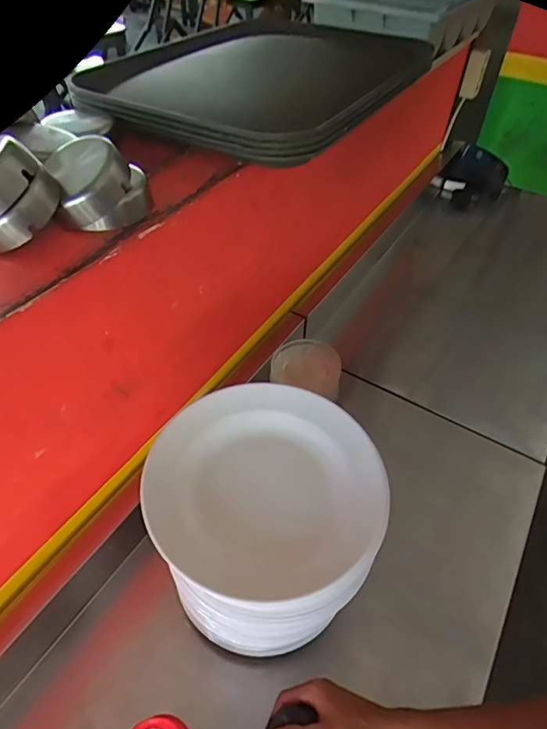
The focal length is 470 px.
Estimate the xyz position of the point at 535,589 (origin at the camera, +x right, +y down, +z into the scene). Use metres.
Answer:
(0.779, 0.668, 1.399)

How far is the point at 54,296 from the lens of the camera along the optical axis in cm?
41.9

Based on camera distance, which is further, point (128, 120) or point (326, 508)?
point (128, 120)

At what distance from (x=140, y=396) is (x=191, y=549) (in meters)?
0.248

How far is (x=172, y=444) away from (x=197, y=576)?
0.129 metres

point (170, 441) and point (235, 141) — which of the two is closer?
point (170, 441)

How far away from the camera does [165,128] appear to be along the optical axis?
0.608 meters

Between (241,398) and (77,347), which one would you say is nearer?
(77,347)

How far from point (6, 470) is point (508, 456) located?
2.473 feet

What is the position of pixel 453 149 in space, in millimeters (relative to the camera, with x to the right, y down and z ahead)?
(568, -675, 1483)

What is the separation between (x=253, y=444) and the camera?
1.617ft

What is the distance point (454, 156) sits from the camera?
1.448 meters

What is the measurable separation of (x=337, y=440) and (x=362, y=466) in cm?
3.7

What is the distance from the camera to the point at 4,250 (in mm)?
454

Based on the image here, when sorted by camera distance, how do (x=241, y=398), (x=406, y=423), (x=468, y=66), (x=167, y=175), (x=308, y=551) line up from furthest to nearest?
(x=468, y=66) > (x=406, y=423) > (x=167, y=175) > (x=241, y=398) > (x=308, y=551)

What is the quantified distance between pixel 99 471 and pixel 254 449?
0.220 metres

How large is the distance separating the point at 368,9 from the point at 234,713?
1.167m

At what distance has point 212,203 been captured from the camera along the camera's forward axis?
0.563 m

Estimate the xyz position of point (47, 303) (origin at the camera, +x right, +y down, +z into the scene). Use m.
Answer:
(-0.197, -0.053, 0.416)

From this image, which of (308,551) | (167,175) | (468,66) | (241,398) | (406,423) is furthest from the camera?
(468,66)

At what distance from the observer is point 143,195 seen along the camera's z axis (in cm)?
50.9

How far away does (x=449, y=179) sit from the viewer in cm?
144.8

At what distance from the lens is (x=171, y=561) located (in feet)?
1.272
